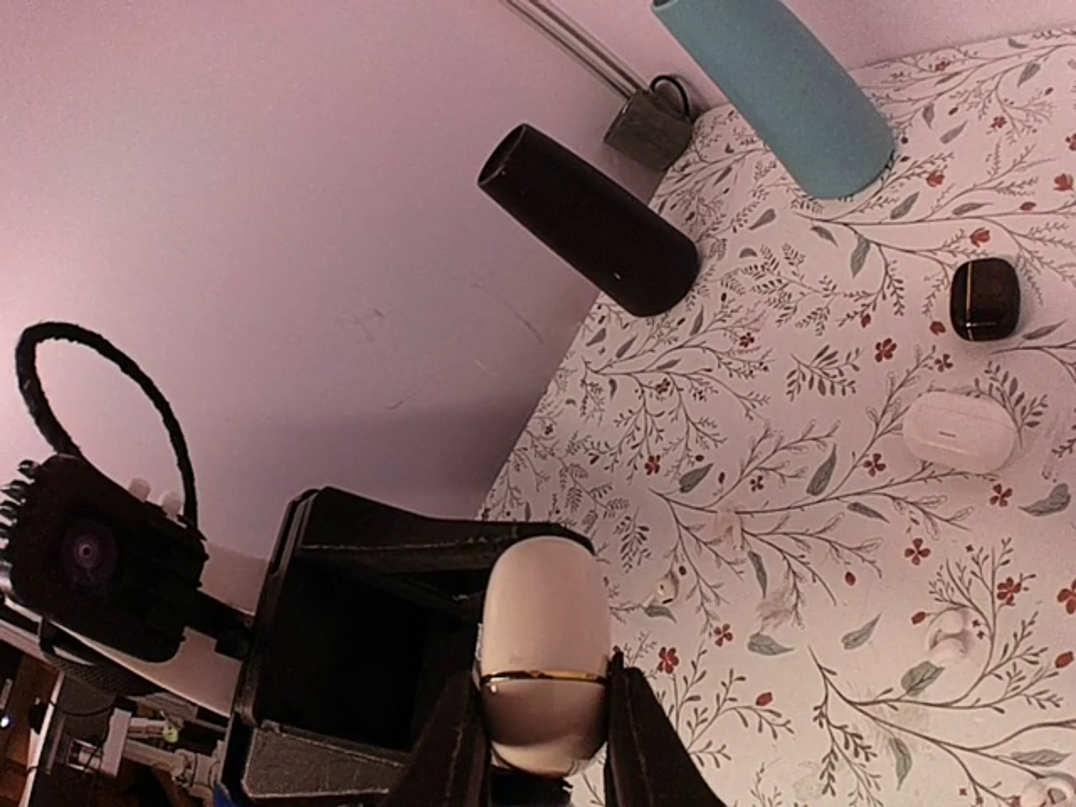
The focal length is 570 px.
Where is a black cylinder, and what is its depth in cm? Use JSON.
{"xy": [574, 209], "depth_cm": 47.6}
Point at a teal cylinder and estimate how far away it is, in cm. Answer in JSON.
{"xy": [801, 101], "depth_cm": 34.5}
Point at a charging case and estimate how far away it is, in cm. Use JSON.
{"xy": [962, 432], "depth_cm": 23.8}
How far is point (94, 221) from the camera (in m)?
0.482
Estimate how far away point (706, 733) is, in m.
0.298
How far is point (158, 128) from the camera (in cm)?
49.2
